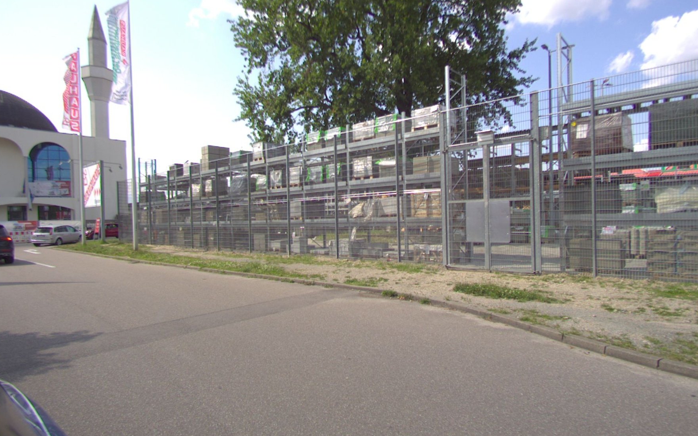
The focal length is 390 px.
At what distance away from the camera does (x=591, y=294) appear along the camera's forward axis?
6672mm

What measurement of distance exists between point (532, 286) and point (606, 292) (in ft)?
3.90

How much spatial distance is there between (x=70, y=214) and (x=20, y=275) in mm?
41945

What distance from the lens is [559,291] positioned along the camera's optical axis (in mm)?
7007

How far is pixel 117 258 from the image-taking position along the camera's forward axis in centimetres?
1743

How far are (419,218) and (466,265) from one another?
2024 mm

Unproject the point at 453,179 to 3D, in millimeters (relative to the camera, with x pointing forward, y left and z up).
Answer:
(10378, -2754, 992)

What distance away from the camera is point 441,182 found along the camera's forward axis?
10.6 m

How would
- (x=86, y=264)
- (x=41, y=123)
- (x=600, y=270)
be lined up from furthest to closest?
(x=41, y=123) > (x=86, y=264) > (x=600, y=270)

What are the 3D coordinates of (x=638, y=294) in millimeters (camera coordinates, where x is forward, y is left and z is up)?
(6472, -4767, -1227)

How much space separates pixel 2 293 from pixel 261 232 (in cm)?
863

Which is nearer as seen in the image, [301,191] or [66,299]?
[66,299]

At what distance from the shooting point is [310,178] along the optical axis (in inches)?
579

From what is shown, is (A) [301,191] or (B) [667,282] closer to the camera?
(B) [667,282]

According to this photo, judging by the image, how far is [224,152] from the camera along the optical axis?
20.4 meters

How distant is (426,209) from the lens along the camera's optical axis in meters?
11.6

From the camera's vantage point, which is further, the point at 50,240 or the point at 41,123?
the point at 41,123

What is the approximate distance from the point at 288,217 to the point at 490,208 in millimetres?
8144

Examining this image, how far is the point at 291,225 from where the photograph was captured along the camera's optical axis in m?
14.7

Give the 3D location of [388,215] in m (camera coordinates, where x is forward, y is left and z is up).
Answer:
(12.47, -1.25, 0.08)

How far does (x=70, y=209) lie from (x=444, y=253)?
50172 millimetres

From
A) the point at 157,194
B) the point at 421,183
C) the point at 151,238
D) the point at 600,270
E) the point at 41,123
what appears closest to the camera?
the point at 600,270

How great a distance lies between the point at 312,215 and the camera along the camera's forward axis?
45.6 feet
